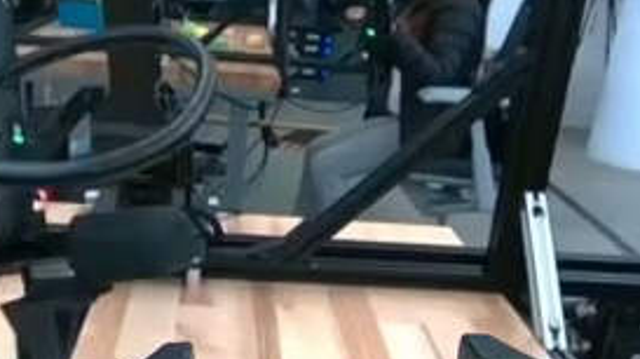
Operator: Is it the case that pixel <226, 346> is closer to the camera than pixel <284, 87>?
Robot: yes
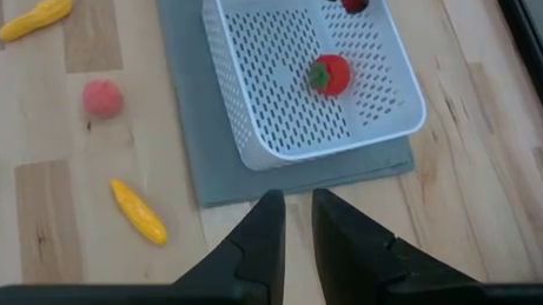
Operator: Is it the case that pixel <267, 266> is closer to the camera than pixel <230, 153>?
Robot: yes
